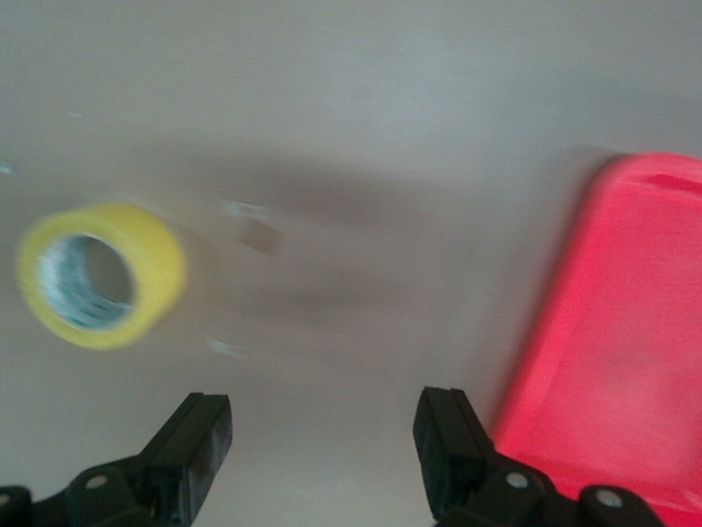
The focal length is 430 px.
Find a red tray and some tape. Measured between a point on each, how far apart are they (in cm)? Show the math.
Red tray: pixel (603, 408), depth ~ 38.1 cm
Tape: pixel (59, 291), depth ~ 33.8 cm
Gap in the image plane ~ 47.5 cm
Depth gap = 38.1 - 33.8 = 4.3 cm
Total distance = sqrt(gap in the image plane**2 + depth gap**2) = sqrt(47.5**2 + 4.3**2) = 47.7 cm
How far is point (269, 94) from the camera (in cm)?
31.7
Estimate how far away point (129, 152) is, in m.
0.336
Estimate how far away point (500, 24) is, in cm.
29.6
